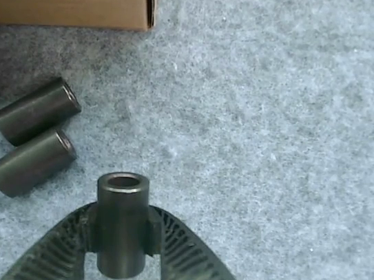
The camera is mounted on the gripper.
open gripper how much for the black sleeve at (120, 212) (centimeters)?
1.9

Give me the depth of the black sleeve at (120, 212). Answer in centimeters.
10.5

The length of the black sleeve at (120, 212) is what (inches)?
1.5

